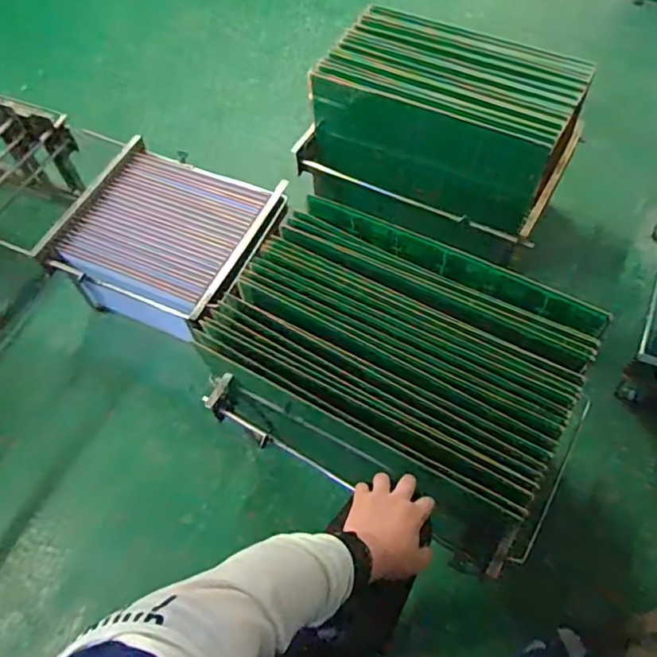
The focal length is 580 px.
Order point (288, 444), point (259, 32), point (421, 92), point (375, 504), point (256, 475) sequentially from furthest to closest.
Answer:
point (259, 32) > point (421, 92) > point (256, 475) > point (288, 444) > point (375, 504)

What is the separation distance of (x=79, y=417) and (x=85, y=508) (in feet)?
0.790

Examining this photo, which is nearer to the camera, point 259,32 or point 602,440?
point 602,440

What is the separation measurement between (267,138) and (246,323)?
3.156ft

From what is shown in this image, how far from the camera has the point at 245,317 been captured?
1093 millimetres

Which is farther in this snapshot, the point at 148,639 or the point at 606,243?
the point at 606,243

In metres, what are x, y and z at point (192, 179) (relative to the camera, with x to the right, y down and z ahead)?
(-0.362, -0.396, 1.545)

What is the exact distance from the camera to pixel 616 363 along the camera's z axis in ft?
4.292

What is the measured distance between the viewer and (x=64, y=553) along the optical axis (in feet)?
4.096

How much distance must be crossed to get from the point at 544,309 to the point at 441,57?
0.798 metres

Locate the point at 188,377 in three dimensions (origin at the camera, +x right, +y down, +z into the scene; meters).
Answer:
(-0.345, 0.121, 1.437)

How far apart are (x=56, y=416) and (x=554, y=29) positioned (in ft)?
6.966

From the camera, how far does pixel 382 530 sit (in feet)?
2.115

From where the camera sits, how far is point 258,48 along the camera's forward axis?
216.7 cm

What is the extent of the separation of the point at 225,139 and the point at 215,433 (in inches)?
39.84

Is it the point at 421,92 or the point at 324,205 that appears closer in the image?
the point at 324,205

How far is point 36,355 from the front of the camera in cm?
152.0

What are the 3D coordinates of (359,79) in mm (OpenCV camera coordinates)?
(77, -611, 1429)

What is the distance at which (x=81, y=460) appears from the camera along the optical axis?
53.83 inches

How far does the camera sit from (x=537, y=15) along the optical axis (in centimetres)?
221.5

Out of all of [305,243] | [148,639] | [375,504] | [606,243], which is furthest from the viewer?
[606,243]

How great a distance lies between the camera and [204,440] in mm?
1320

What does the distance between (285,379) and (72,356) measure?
0.700m
